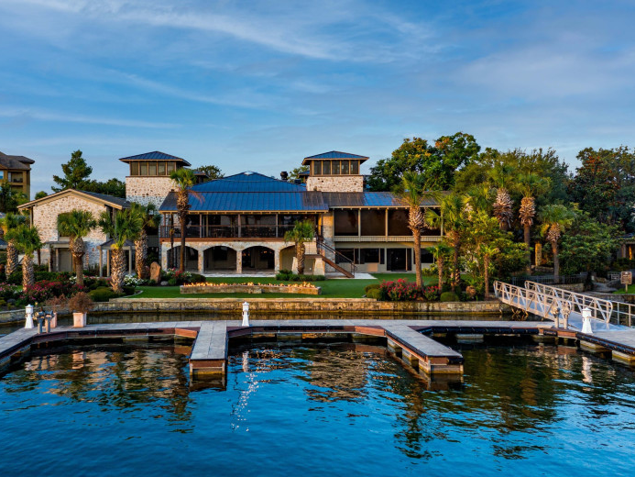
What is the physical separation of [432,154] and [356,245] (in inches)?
709

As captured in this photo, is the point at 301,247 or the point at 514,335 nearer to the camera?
the point at 514,335

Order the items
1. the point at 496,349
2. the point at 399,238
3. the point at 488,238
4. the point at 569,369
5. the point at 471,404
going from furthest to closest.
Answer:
the point at 399,238 > the point at 488,238 > the point at 496,349 > the point at 569,369 > the point at 471,404

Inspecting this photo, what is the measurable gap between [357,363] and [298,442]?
7510mm

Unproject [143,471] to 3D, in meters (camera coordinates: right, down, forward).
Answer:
(-3.32, 4.42, 10.08)

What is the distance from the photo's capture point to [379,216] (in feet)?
158

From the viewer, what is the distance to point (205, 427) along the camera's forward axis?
1229 cm

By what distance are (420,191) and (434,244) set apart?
655 inches

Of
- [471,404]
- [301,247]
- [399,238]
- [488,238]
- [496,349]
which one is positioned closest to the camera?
[471,404]

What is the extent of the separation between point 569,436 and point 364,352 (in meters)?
9.65

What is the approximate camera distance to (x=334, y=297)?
30471 mm

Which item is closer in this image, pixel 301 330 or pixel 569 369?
pixel 569 369

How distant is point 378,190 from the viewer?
58480mm

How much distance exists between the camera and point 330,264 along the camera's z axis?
40269mm

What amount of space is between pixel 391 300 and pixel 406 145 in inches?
1285

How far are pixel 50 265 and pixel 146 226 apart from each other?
8028 millimetres

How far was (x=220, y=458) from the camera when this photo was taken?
10707 millimetres

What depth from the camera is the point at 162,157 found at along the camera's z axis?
48235 mm

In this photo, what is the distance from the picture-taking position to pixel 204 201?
44148mm

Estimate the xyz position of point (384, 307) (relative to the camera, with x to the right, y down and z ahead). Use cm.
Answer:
(374, 387, 2982)

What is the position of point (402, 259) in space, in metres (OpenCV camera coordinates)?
(7.57, 1.83, 47.34)

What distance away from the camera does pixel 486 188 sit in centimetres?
3382

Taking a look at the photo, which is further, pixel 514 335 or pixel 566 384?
pixel 514 335
